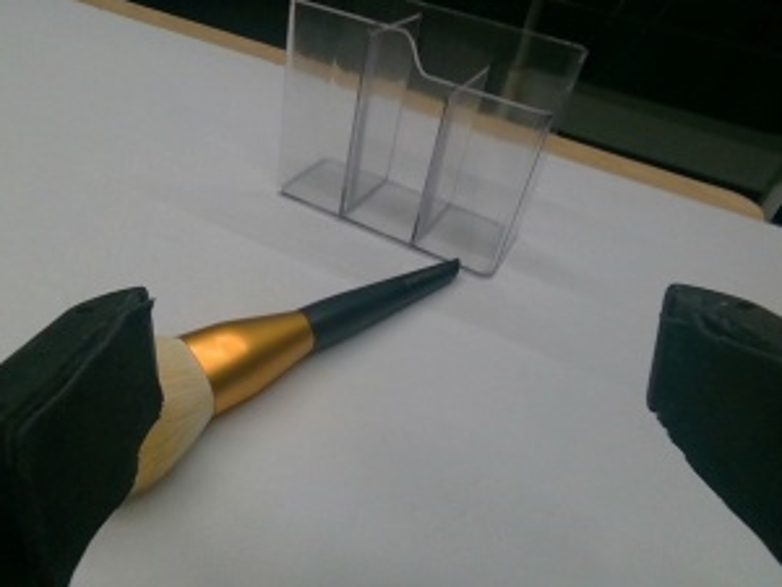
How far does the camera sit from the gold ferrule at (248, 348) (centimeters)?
Maybe 19.1 centimeters.
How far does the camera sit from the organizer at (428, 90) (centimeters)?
Maybe 24.3 centimeters.
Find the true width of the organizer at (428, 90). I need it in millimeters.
126 millimeters wide.
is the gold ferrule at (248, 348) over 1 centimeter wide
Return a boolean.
True
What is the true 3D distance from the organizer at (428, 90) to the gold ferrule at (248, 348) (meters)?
Looks like 0.135 meters.
